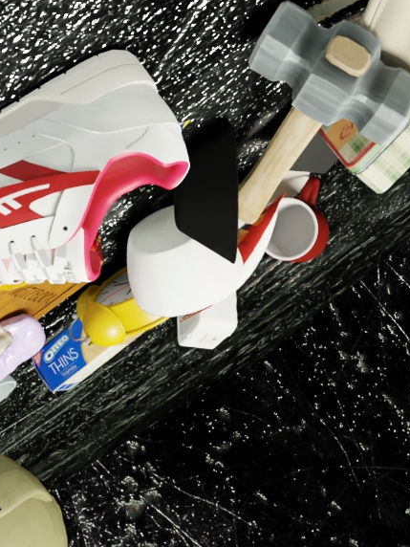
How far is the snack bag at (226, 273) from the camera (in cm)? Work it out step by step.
Edge pixels: (164, 235), (281, 204)
Actual size ≈ 13.0 cm
Size in the image = sqrt((281 - 164)^2 + (235 - 204)^2) = 121 px
Focal length ≈ 880 px
Depth = focal length * actual size / size in the image = 880 * 13.0 / 121 = 94.5 cm
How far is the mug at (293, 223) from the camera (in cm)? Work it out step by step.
Edge pixels: (298, 174), (297, 262)
Actual size ≈ 10.6 cm
Size in the image = sqrt((298 - 297)^2 + (262 - 174)^2) = 88 px
Depth = focal length * actual size / size in the image = 880 * 10.6 / 88 = 106.0 cm
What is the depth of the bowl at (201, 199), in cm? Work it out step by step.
Edge pixels: (224, 117), (222, 257)
Actual size ≈ 12.4 cm
Size in the image = sqrt((224 - 222)^2 + (257 - 117)^2) = 140 px
Depth = focal length * actual size / size in the image = 880 * 12.4 / 140 = 77.9 cm
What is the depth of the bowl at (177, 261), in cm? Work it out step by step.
Edge pixels: (132, 227), (219, 302)
Actual size ≈ 11.2 cm
Size in the image = sqrt((219 - 132)^2 + (302 - 227)^2) = 115 px
Depth = focal length * actual size / size in the image = 880 * 11.2 / 115 = 85.7 cm
